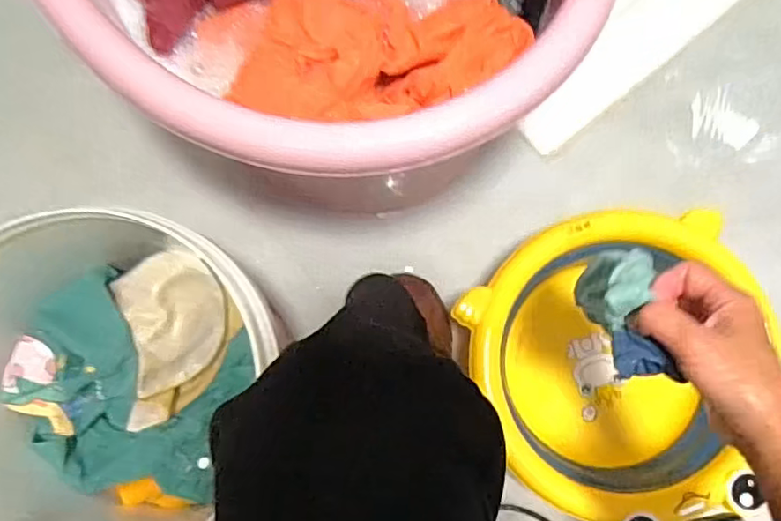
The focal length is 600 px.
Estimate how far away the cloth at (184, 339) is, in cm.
51.4
